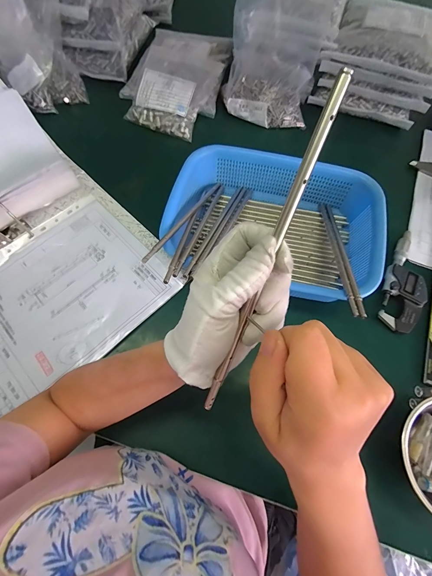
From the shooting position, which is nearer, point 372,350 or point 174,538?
point 174,538

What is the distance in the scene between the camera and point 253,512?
390mm

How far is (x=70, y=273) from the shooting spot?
419mm

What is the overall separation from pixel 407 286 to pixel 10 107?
0.666 m

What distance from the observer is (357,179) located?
0.413 meters

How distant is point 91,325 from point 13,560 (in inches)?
10.04

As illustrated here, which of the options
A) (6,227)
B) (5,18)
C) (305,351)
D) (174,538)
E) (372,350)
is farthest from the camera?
(5,18)

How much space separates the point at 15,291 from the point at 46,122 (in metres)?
0.378

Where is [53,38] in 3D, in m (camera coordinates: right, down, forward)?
(-0.285, -0.436, 0.499)

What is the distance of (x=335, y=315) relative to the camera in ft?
1.333

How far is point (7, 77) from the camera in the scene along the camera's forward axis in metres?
0.511

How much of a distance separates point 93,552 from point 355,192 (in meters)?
0.488

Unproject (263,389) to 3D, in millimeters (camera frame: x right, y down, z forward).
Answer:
(26, 56, 157)

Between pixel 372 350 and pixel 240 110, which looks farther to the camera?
pixel 240 110

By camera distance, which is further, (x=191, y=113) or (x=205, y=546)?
(x=191, y=113)

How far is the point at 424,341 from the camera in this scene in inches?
15.06

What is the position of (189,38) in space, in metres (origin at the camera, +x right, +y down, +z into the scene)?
(-0.051, -0.479, 0.548)

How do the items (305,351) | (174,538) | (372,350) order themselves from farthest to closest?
(372,350), (174,538), (305,351)

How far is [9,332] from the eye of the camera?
0.381 m

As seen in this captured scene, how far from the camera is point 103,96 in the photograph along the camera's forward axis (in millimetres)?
563

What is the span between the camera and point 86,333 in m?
0.385

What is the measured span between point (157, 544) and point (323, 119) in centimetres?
29.5

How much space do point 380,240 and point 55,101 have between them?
62.3 centimetres
